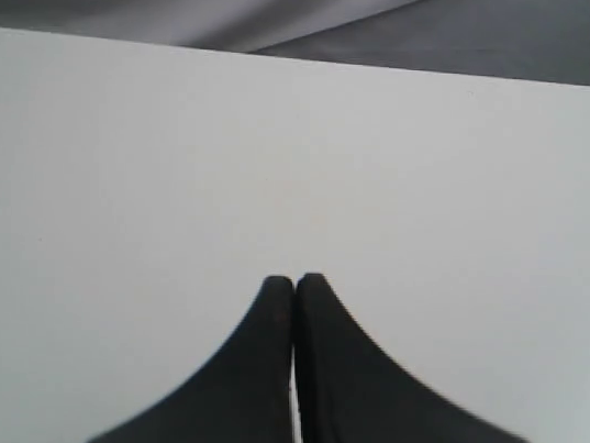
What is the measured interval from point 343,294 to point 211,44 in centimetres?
89.9

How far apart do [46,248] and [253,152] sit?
7.76 inches

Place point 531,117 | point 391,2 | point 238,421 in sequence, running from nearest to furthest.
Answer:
point 238,421
point 531,117
point 391,2

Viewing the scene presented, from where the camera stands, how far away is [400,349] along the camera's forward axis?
1.083 feet

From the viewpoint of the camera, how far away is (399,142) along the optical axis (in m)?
0.524

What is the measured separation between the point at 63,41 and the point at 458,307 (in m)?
0.605

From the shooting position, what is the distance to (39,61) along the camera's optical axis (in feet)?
2.131

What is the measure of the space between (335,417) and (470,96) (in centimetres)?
60.0

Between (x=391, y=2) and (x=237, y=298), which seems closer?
(x=237, y=298)

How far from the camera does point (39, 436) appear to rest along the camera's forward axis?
0.285 metres

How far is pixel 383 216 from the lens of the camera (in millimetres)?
433

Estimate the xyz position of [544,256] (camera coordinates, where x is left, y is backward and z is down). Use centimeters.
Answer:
(-18.0, -39.7, 2.5)

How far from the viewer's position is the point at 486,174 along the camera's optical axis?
0.484m

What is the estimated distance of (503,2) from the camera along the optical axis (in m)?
1.058

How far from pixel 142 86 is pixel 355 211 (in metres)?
0.315

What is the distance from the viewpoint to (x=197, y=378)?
7.7 cm

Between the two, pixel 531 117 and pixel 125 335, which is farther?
pixel 531 117

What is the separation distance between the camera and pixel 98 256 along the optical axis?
391 mm

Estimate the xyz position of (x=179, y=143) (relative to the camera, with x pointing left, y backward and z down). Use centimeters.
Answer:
(11.0, -51.3, -7.5)

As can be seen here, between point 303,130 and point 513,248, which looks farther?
point 303,130

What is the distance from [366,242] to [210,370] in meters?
0.334

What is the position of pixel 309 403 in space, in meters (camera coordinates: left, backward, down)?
(-0.002, -0.094, 0.031)

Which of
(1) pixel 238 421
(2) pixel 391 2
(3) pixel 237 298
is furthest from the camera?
(2) pixel 391 2
